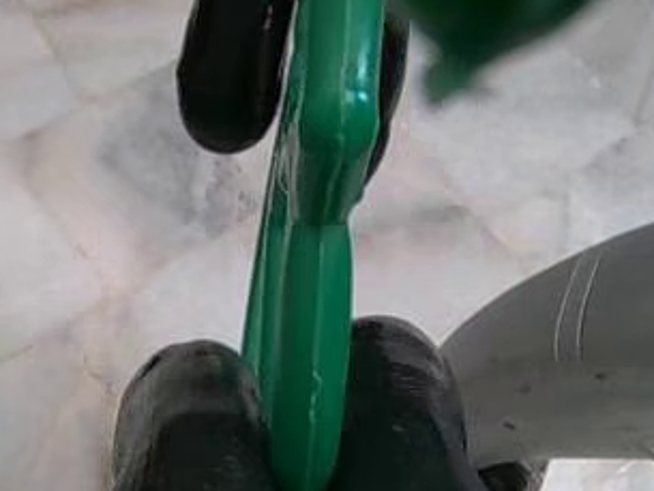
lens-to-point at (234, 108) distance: 13.6 cm
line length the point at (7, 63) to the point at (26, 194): 19.7 cm
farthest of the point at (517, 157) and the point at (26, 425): the point at (517, 157)
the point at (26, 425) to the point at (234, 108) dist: 80.7 cm
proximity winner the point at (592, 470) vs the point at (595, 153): the point at (592, 470)
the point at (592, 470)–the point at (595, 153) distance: 39.2 cm
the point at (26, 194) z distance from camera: 98.7 cm
